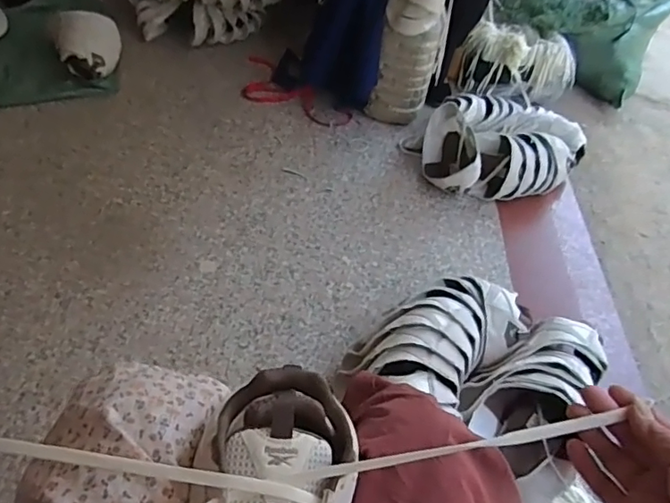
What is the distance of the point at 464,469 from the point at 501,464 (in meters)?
0.053

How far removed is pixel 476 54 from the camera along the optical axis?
5.587 feet

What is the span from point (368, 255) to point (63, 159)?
0.741 metres

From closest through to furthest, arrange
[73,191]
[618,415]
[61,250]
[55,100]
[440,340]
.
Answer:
1. [618,415]
2. [440,340]
3. [61,250]
4. [73,191]
5. [55,100]

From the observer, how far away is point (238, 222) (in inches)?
46.24

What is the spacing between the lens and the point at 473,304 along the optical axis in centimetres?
96.8

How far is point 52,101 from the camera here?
1.373m

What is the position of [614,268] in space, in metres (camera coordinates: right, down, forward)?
(0.665, 0.038, 1.315)

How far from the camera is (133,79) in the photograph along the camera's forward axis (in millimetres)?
1503

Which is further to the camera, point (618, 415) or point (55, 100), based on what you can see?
point (55, 100)

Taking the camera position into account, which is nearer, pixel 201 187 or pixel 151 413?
pixel 151 413

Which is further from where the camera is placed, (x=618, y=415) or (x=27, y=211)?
(x=27, y=211)

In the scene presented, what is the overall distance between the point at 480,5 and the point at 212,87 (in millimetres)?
788

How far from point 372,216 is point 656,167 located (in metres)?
1.078

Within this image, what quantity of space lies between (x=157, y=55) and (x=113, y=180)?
1.992 feet

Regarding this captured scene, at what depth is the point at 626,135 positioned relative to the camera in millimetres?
1863

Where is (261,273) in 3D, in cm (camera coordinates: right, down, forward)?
(-15.0, 4.3, 109.1)

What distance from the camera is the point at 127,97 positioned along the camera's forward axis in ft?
4.697

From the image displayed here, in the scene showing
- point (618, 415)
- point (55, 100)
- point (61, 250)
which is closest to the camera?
point (618, 415)

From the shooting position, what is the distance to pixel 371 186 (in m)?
1.338

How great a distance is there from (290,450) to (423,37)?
1.211m

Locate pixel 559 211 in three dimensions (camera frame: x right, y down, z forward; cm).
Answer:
(57.2, -10.5, 139.1)

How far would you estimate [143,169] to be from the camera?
4.085 ft
